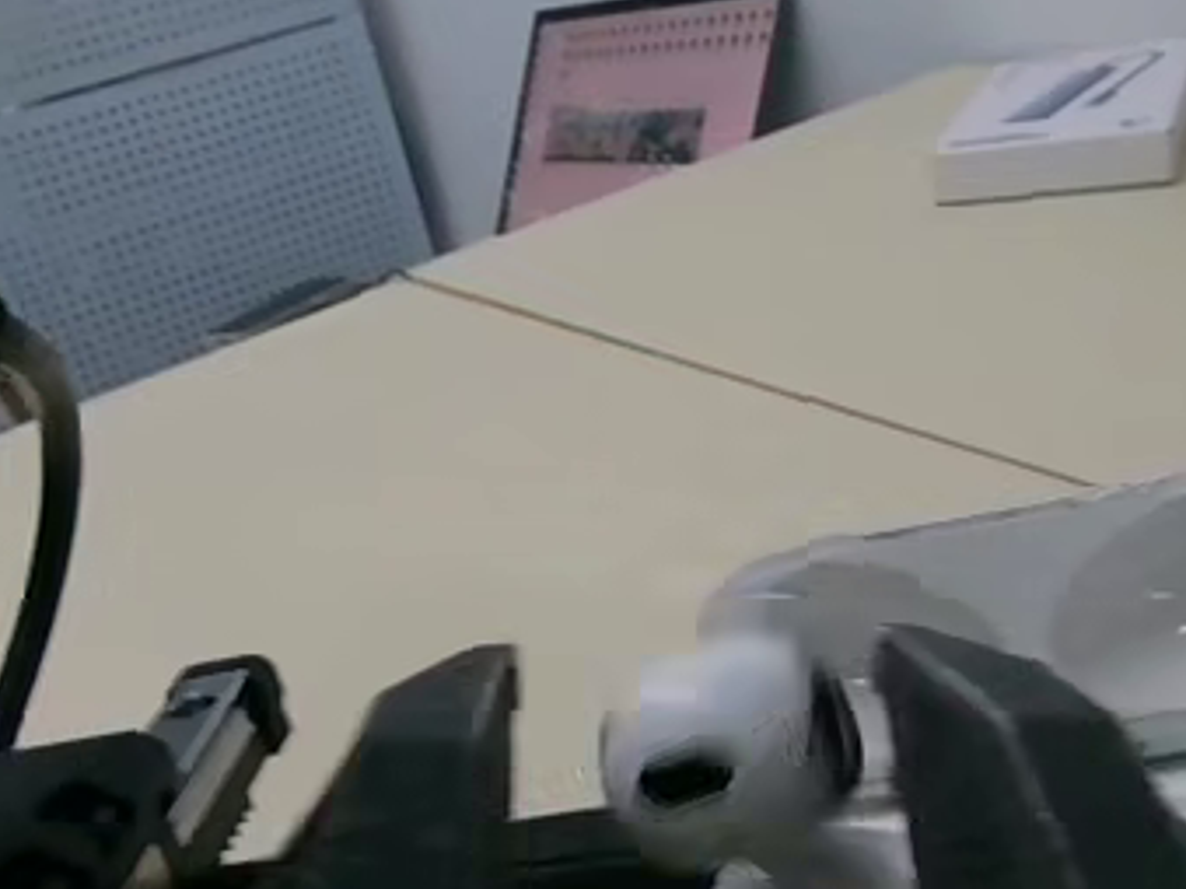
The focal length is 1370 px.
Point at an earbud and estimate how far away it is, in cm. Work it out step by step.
Pixel: (736, 754)
Edges: (637, 843), (859, 769)
Span in the image = sqrt((859 - 637)^2 + (843 - 769)^2) = 234 px
Actual span: about 1.8 cm
Depth = focal length * actual span / span in the image = 1370 * 1.8 / 234 = 10.5 cm
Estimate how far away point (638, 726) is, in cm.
9.8
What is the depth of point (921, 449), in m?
0.400
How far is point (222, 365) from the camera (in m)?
0.637
